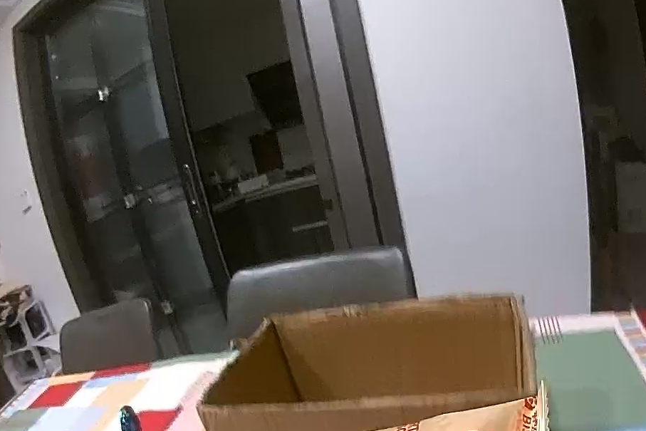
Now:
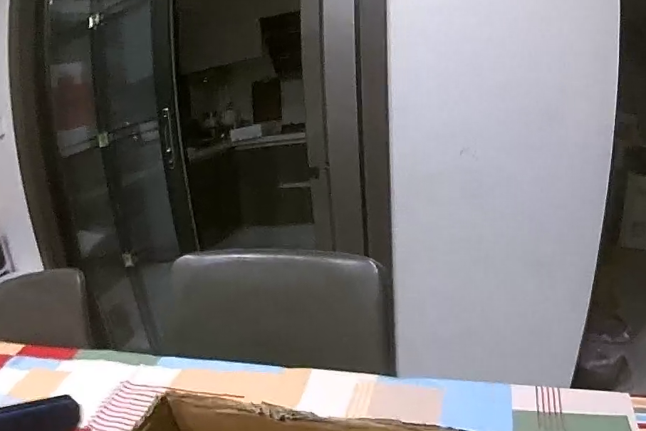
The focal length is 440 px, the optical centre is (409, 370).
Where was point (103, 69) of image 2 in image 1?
[120, 137]
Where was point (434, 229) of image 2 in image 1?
[442, 237]
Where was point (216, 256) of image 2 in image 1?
[268, 269]
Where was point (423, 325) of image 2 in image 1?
hidden
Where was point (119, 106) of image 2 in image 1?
[137, 170]
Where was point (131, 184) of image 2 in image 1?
[162, 240]
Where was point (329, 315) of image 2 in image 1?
[368, 298]
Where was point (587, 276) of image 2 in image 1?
[583, 256]
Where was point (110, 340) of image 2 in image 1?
hidden
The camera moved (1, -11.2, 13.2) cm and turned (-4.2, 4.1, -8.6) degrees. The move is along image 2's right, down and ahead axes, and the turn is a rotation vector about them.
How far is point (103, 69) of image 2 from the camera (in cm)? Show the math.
Match in image 1: (120, 137)
Lens distortion: too large to triangulate
Depth by eye ≈ 100.2 cm
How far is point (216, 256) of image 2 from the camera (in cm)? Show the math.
Match in image 1: (268, 269)
Lens distortion: too large to triangulate
Depth by eye ≈ 58.9 cm
